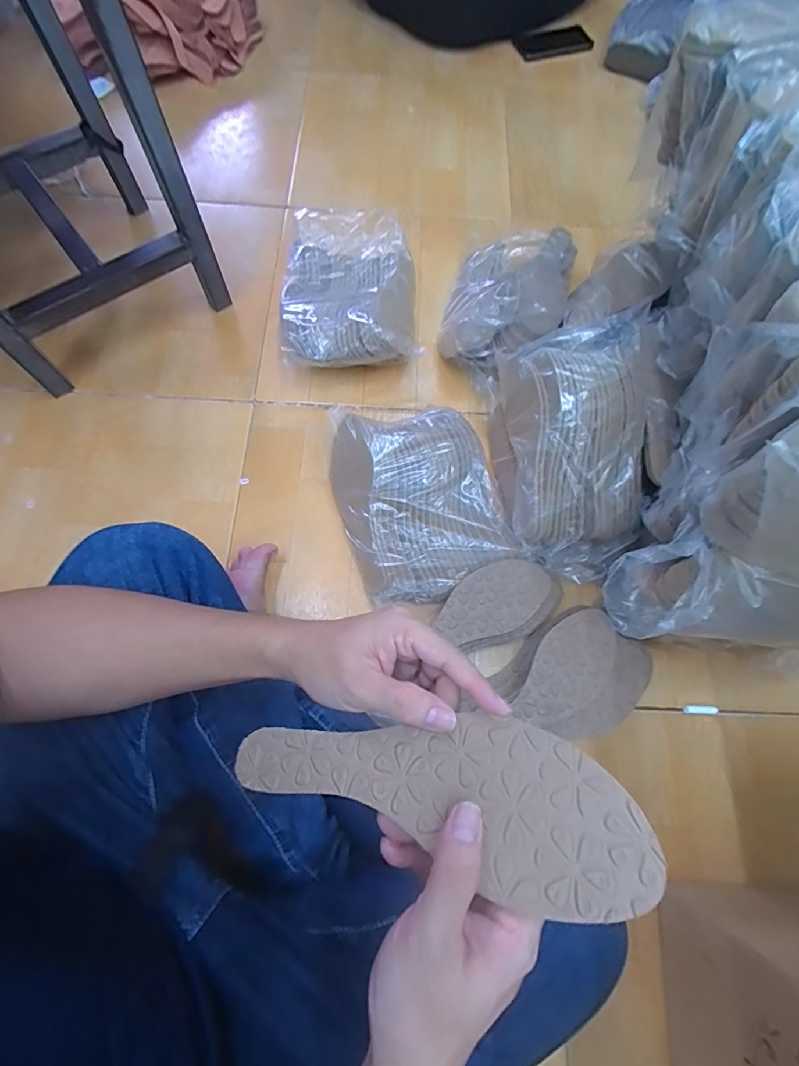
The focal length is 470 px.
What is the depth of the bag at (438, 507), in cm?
60.0
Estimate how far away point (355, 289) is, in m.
0.67
